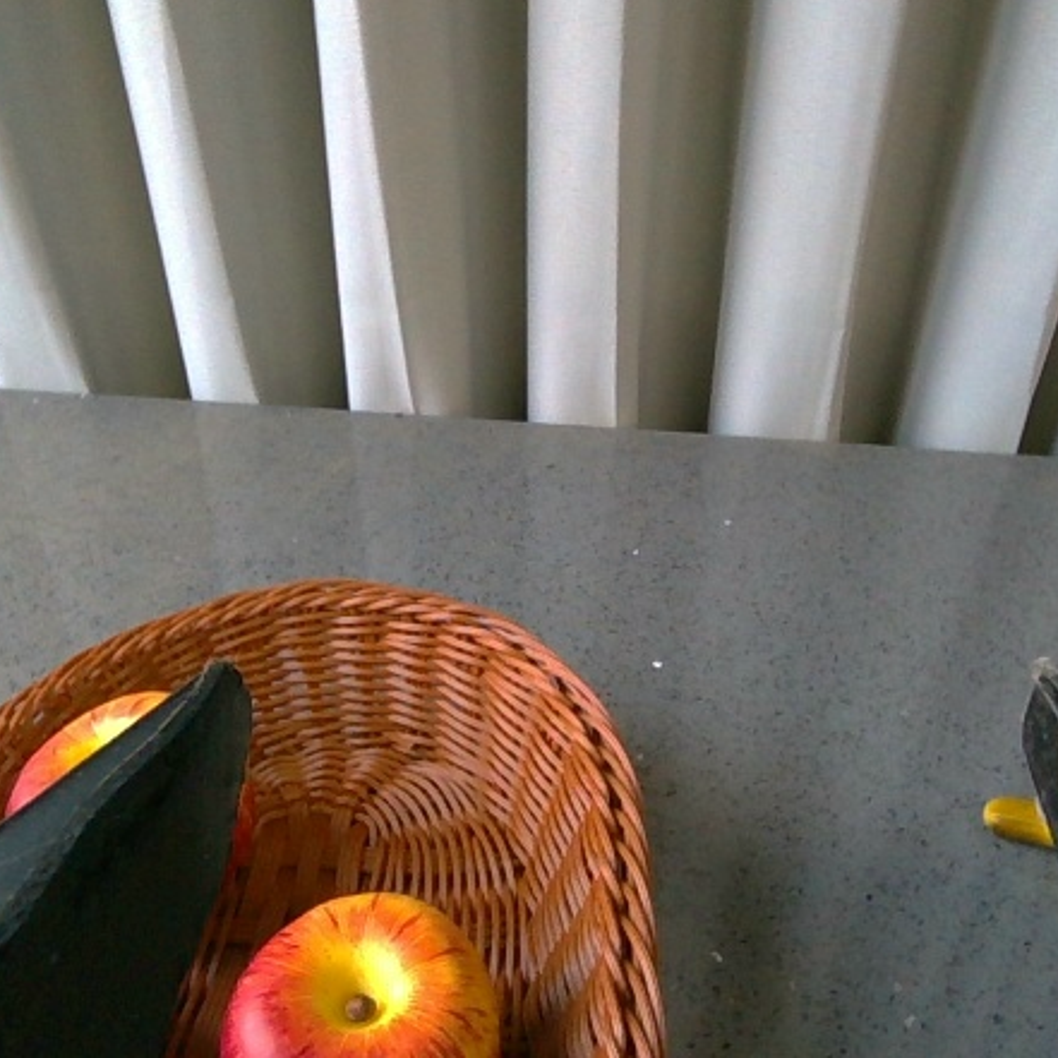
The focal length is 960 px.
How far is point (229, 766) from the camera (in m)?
0.10
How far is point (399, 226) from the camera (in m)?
0.60
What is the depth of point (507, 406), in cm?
71.8
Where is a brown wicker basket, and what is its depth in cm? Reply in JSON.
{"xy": [433, 759], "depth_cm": 39.3}
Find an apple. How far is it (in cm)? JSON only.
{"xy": [368, 975], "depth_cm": 24.8}
